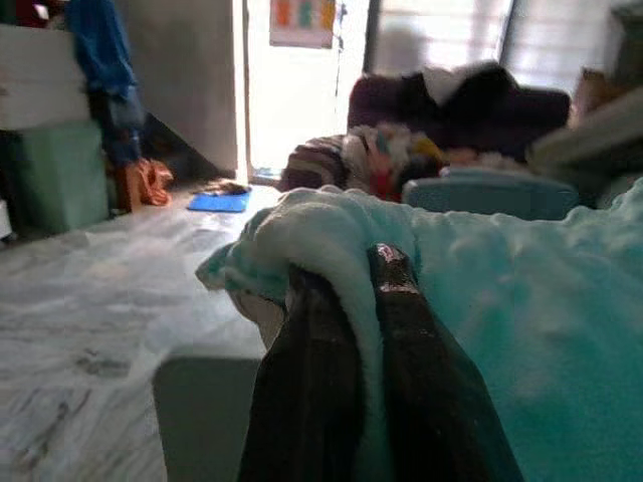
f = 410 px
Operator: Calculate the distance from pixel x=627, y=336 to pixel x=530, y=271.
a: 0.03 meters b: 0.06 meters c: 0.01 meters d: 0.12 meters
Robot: a
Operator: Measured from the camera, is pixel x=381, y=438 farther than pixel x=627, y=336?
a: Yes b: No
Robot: b
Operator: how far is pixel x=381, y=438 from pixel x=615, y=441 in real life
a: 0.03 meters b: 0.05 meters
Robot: b
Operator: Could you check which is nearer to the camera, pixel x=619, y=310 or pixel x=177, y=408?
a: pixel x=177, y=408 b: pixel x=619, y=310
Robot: b
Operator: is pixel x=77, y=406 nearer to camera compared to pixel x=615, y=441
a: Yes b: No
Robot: b
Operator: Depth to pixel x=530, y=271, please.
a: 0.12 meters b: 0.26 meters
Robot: a
